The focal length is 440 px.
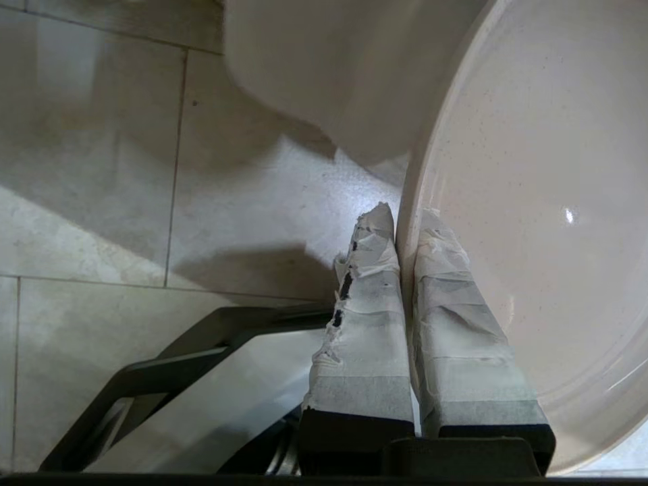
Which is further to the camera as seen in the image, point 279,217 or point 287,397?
point 279,217

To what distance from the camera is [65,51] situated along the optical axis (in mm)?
569

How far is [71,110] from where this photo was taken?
0.584 metres

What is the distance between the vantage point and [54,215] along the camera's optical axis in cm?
60.7

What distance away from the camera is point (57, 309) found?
63.0cm

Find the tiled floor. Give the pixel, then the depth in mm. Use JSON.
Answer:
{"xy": [67, 202], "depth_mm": 606}

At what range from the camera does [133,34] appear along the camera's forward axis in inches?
22.63

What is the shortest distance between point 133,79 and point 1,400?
47.6 cm

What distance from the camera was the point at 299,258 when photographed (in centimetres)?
66.9

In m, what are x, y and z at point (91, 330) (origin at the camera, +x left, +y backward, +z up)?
(0.322, -0.643, -0.122)

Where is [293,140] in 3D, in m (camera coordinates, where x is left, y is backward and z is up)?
(0.041, -0.630, 0.145)

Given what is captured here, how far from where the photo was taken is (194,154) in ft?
2.027

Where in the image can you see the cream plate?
(593,223)

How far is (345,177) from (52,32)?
0.400 meters

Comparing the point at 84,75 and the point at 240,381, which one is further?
the point at 84,75

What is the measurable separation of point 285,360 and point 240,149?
0.315 metres

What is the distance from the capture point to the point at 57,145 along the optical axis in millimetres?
590

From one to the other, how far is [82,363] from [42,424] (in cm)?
11.0
